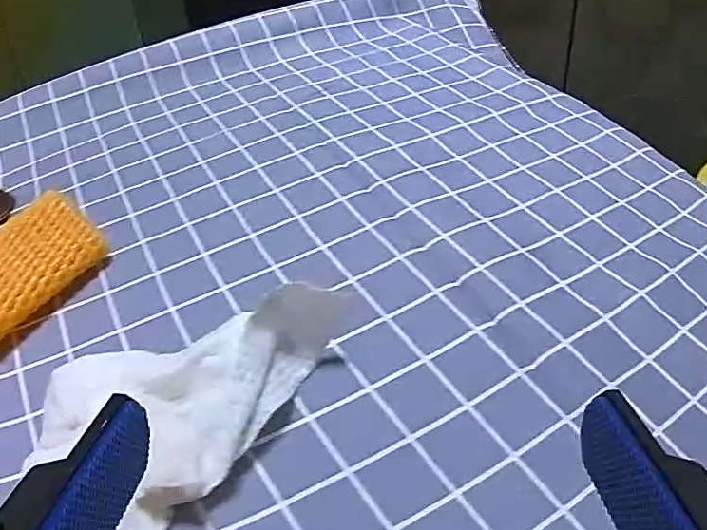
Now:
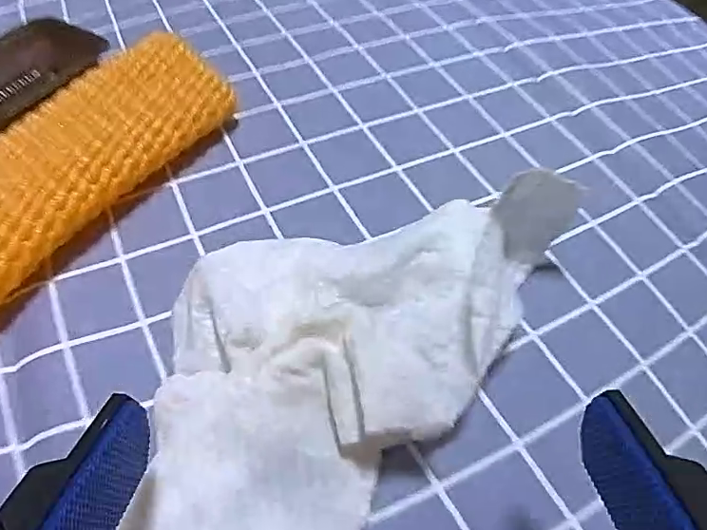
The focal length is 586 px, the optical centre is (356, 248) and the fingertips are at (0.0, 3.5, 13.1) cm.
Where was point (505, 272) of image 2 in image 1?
[280, 368]
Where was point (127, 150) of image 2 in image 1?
[19, 290]
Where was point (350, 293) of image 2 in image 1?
[156, 390]
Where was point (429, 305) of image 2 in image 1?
[211, 396]
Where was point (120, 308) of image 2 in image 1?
[15, 406]
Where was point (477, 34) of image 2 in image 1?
[323, 154]
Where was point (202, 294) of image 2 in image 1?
[52, 394]
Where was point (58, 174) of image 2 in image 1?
out of view
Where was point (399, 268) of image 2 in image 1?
[190, 369]
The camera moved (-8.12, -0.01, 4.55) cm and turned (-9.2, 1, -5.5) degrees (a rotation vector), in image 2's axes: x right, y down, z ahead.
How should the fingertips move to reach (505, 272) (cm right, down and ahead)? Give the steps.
In image 1: (280, 368)
Lens distortion: small
With the camera's turn undone = (280, 368) rotated by (9.2, -1, 5.5) degrees = (265, 264)
Disparity in x = 265 - 505 = -240 px
Pixels from centre = 265 - 356 = -91 px
Depth = (focal length * move right - pixels from centre * move ahead) / disparity = (586 * (-8.12) - (-91) * 4.55) / (-240) = (-4758.32 - (-414.05)) / (-240) = -4344.27 / (-240) = 18.1 cm
Right of the camera = (x - centre x) * depth / focal length = (505 - 356) * 18.1 / 586 = 4.6 cm
Down from the camera = (y - centre y) * depth / focal length = (272 - 248) * 18.1 / 586 = 0.7 cm
From the fingertips = (right, down, depth) - fingertips = (4.6, 0.7, 18.1) - (0.0, 3.5, 13.1) = (4.6, -2.8, 5.0) cm
If I closed now, would that point be between the fingertips? no
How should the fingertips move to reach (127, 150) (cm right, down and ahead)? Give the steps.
In image 1: (19, 290)
Lens distortion: too large to triangulate
Depth by eye: about 19.1 cm
Right of the camera: about -8.0 cm
Down from the camera: about -3.4 cm
From the fingertips = (right, down, depth) - fingertips = (-8.0, -3.4, 19.1) - (0.0, 3.5, 13.1) = (-8.0, -6.9, 6.0) cm
If I closed now, would that point be between the fingertips? no
